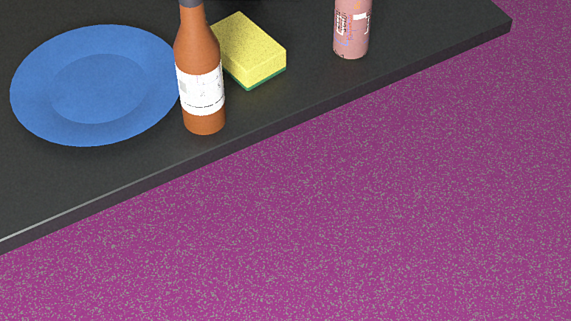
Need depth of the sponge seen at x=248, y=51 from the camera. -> 4.1 ft
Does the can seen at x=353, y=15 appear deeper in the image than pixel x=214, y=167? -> no
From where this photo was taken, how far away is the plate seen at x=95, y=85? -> 4.1 ft
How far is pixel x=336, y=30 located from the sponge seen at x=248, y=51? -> 0.4 ft
